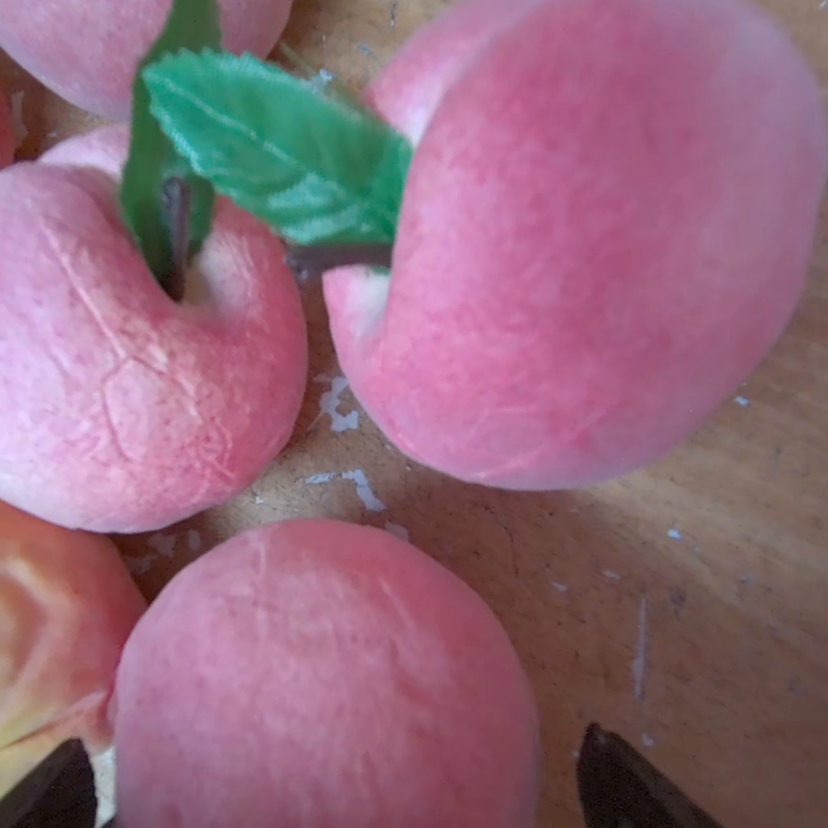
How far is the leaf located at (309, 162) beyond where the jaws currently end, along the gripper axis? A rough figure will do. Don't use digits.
Twenty-five millimetres
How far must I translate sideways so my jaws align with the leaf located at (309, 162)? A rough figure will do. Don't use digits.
Left: five millimetres
